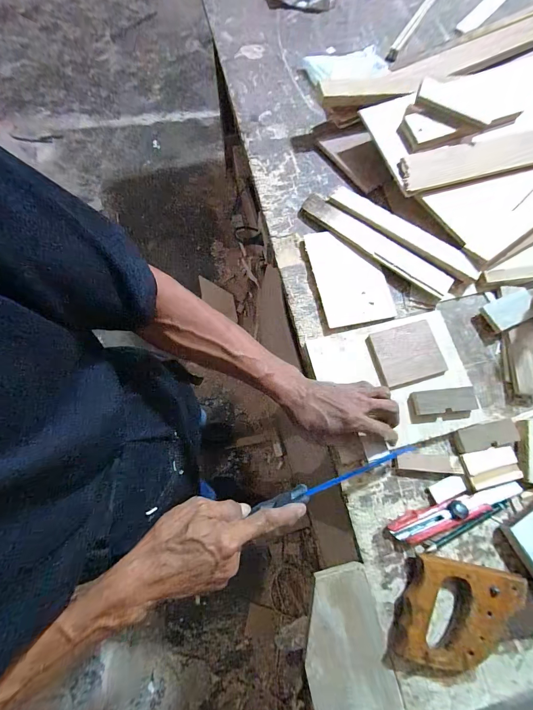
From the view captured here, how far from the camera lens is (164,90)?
198.9 cm

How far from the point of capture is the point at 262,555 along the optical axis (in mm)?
1118

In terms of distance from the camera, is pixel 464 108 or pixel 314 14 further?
pixel 314 14

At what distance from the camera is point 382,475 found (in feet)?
1.352

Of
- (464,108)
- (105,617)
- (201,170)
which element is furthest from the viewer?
(201,170)

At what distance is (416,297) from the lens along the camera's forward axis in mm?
481

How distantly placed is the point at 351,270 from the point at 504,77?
47.6 centimetres

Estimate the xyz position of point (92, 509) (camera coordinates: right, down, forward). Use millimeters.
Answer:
(-155, 137, 269)

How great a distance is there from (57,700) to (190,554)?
4.374ft

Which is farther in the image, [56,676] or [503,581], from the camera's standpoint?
[56,676]

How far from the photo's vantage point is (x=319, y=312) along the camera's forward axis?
1.548 ft

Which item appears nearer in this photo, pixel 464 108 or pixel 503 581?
pixel 503 581

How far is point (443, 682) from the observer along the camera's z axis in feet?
1.170

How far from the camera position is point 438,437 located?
425mm

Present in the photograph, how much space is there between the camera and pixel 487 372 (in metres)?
0.454

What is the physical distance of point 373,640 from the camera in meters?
0.365

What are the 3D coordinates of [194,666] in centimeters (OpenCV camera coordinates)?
(-24.6, 106.1, 102.9)

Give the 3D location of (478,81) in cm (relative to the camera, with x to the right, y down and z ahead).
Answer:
(36.8, -47.5, 52.4)

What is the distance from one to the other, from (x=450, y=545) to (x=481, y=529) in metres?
0.048

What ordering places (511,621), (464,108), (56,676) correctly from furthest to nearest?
(56,676) > (464,108) > (511,621)

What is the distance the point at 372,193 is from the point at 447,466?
0.443 metres

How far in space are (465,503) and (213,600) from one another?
1096 millimetres

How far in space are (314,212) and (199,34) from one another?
2361 mm
